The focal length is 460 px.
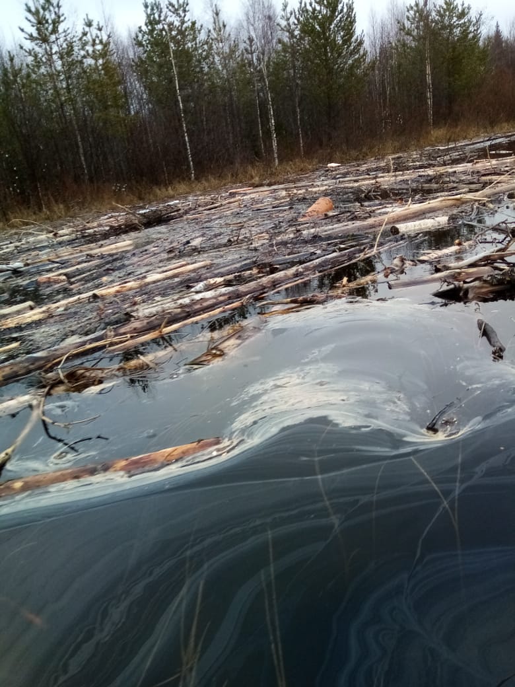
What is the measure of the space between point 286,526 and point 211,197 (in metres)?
10.8

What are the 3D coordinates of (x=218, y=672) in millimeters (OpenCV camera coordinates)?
(-108, 901, 1248)

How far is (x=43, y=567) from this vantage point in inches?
66.6

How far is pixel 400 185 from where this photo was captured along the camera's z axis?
937 centimetres

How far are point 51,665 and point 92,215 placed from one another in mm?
12486

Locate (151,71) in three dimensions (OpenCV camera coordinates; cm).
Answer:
(-491, -1262, 2112)

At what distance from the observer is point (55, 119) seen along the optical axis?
1903cm

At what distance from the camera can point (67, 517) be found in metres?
1.88

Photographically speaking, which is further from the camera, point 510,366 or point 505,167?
point 505,167

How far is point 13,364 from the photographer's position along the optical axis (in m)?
3.25

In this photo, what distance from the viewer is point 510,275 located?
137 inches

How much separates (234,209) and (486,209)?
183 inches

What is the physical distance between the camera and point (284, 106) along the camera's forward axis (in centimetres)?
2542

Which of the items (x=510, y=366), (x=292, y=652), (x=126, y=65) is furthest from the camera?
(x=126, y=65)

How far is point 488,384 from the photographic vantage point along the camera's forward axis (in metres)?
2.30

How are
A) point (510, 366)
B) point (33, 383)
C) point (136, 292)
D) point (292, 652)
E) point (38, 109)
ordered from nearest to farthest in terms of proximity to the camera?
point (292, 652) < point (510, 366) < point (33, 383) < point (136, 292) < point (38, 109)

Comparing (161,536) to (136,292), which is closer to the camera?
(161,536)

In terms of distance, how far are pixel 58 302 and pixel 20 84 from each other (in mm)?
18270

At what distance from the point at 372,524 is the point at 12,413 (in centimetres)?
221

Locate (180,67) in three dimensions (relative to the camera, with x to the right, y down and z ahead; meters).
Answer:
(-3.52, -12.63, 20.89)

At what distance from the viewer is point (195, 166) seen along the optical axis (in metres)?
19.1

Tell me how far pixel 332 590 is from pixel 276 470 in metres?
0.62

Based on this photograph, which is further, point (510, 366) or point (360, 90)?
point (360, 90)
